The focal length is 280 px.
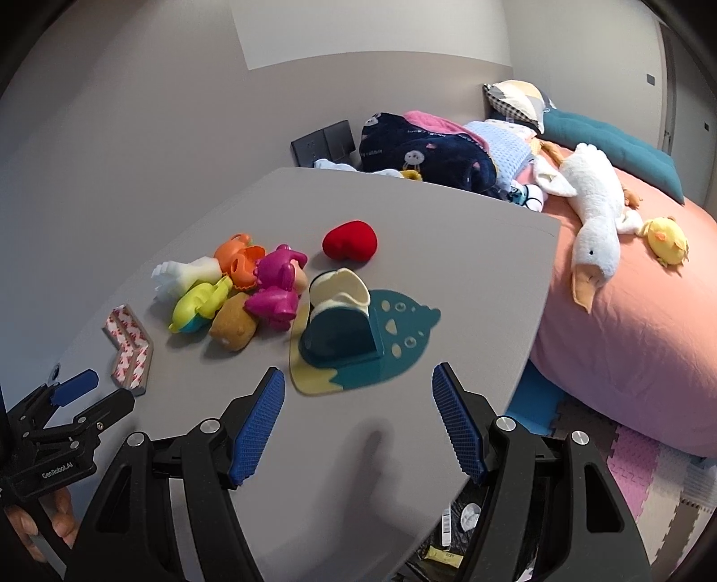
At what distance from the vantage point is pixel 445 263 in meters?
0.219

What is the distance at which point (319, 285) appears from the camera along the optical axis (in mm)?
158

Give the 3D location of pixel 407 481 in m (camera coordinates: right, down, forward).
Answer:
(0.025, 0.093, 0.118)

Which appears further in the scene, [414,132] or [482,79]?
[482,79]

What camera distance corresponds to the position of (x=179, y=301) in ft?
0.662

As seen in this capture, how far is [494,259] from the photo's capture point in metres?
0.213

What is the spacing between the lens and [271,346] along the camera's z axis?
0.194m

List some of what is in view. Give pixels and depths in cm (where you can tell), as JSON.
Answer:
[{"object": "goose plush", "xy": [592, 215]}, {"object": "bed", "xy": [628, 314]}, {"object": "red heart", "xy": [350, 242], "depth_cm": 22.5}]

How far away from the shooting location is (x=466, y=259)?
21.8 centimetres

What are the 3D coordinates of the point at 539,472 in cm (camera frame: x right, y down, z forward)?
(5.7, 5.4, 6.0)

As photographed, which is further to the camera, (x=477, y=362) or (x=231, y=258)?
(x=231, y=258)

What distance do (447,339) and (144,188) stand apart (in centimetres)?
45.8

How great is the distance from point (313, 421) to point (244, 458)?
0.084 meters

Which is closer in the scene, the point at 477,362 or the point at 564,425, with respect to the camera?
the point at 477,362

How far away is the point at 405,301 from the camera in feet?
0.655

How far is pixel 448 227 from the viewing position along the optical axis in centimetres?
25.1

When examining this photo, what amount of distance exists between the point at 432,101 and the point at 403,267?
3.073 ft

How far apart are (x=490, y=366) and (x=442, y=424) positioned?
0.156ft
